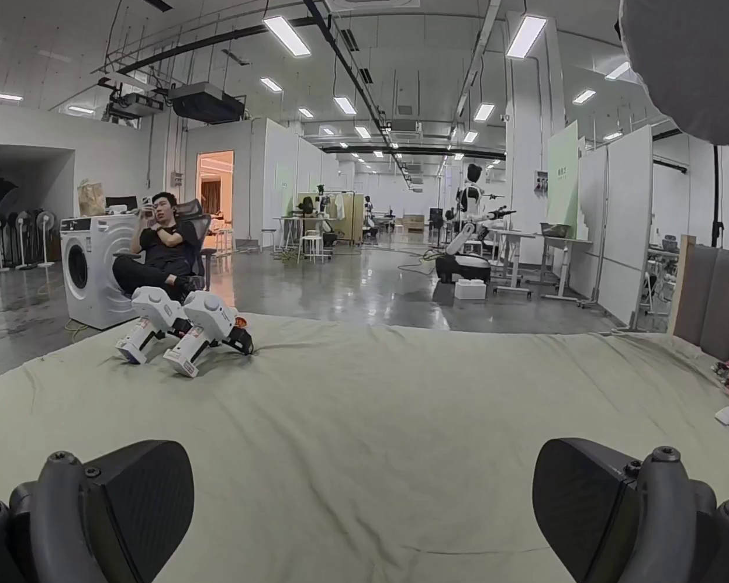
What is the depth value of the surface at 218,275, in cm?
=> approximately 446.7 centimeters
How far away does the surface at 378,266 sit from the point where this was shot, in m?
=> approximately 5.205 meters
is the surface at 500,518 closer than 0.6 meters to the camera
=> yes
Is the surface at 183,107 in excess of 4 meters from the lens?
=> yes
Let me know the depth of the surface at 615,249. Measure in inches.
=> approximately 103.4 inches
